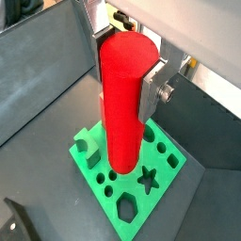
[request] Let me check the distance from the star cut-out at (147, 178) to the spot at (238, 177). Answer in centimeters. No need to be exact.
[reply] 23 centimeters.
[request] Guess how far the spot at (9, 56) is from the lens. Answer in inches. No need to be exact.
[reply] 18 inches.
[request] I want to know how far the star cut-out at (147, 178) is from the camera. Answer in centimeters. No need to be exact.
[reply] 41 centimeters.
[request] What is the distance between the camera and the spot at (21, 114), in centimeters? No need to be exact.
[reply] 47 centimeters.
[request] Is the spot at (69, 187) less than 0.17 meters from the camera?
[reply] Nope.
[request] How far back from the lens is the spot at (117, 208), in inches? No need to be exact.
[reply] 14 inches.
